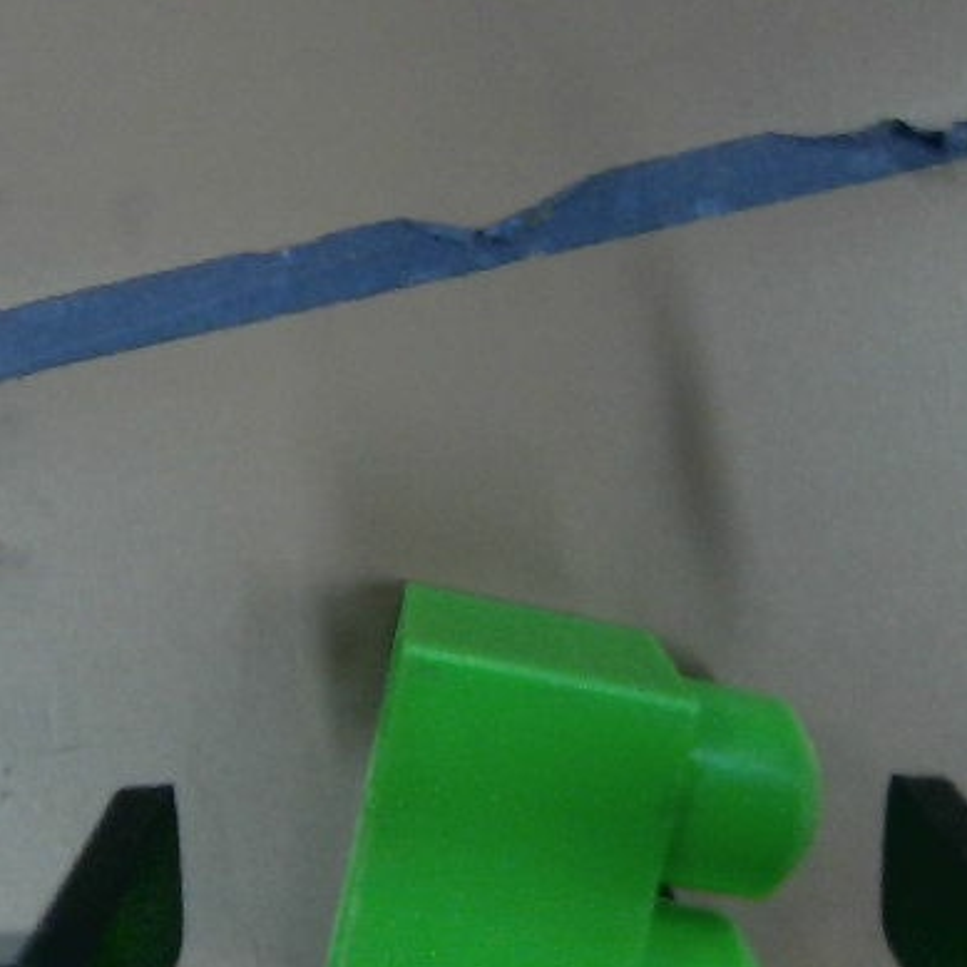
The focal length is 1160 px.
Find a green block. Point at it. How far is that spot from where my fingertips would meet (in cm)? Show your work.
Where the fingertips would meet: at (525, 806), depth: about 16.0 cm
Green block: at (560, 776), depth: about 14.0 cm
Ahead = object depth - fingertip depth = 14.0 - 16.0 = -2.0 cm
Right of the fingertips: about 0.3 cm
Down from the fingertips: about -1.1 cm
Total distance = sqrt(ahead^2 + right^2 + down^2) = sqrt((-2.0)^2 + 0.3^2 + (-1.1)^2) = 2.3 cm
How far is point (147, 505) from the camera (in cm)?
17.2
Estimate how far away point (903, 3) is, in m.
0.17
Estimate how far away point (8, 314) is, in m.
0.17
